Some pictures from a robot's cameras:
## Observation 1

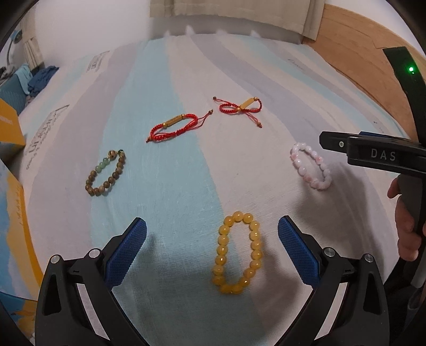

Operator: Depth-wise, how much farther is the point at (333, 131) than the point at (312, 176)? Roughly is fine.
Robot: 8 centimetres farther.
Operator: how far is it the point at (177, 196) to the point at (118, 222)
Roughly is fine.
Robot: My estimate is 7 centimetres.
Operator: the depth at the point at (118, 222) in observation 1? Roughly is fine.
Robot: Its depth is about 15 centimetres.
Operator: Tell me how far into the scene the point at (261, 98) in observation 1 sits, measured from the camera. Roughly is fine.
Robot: Somewhere near 32 centimetres.
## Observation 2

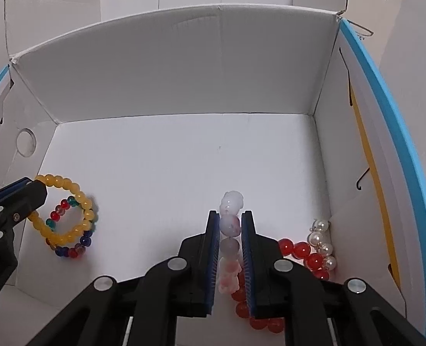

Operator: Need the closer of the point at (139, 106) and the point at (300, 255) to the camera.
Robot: The point at (300, 255) is nearer.
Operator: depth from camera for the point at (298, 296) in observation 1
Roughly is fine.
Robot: It's roughly 11 centimetres from the lens.
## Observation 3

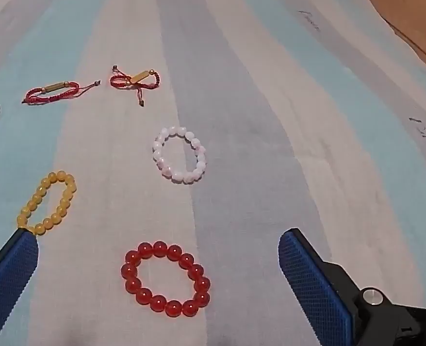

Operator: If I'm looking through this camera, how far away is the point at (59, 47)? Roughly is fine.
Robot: I'd say 47 centimetres.
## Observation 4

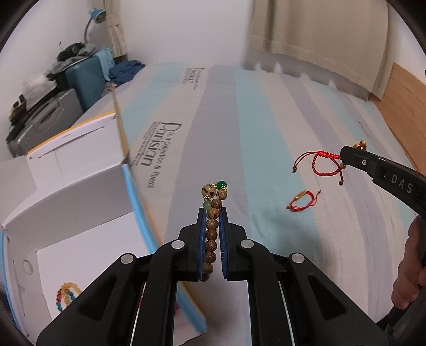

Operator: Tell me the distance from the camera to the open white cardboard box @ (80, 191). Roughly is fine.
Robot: The open white cardboard box @ (80, 191) sits about 19 centimetres away.
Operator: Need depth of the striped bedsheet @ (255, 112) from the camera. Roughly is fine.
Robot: Depth: 58 centimetres.
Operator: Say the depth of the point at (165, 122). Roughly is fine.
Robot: I'd estimate 51 centimetres.
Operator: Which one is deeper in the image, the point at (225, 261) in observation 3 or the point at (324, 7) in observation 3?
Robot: I'd go with the point at (324, 7) in observation 3.
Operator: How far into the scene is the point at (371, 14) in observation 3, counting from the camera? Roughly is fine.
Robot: The point at (371, 14) in observation 3 sits about 103 centimetres away.
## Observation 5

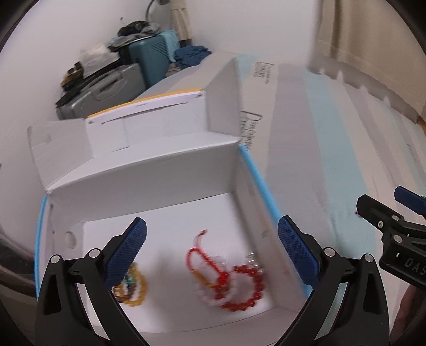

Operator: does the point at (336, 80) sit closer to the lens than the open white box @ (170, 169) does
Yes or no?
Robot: No.
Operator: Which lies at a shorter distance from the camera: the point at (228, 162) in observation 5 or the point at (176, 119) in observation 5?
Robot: Looks like the point at (228, 162) in observation 5.
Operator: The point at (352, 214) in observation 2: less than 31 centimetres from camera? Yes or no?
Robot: Yes.
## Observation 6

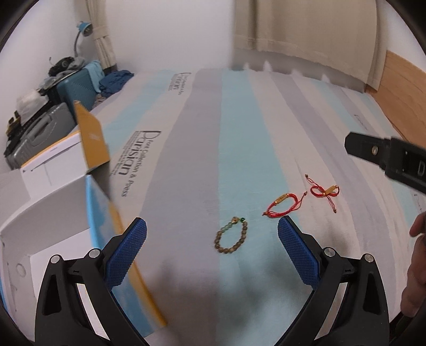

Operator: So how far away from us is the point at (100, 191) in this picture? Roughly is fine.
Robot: About 23 centimetres.
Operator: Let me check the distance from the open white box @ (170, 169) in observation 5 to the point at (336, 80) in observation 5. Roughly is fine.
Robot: Approximately 117 centimetres.
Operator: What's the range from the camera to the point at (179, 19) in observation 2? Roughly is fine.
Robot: Its depth is about 16 centimetres.
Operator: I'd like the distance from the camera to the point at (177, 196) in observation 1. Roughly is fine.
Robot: The point at (177, 196) in observation 1 sits about 17 centimetres away.
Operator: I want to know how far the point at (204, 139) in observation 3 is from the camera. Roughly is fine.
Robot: 37 centimetres from the camera.
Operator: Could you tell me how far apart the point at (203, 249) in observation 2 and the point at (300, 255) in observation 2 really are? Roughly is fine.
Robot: ~11 centimetres
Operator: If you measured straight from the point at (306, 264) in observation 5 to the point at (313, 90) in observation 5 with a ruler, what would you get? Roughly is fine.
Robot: Roughly 87 centimetres in a straight line.
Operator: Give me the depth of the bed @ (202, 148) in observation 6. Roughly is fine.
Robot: 42 centimetres.
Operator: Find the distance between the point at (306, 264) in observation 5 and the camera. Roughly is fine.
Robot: It's roughly 7 centimetres from the lens.
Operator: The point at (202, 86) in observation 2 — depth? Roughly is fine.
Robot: Around 22 centimetres.
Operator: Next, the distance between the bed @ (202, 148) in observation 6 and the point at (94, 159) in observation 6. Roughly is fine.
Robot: Roughly 27 centimetres in a straight line.
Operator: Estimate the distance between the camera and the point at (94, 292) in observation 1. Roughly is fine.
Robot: About 4 centimetres from the camera.
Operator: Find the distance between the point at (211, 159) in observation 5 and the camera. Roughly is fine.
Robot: The depth is 23 centimetres.
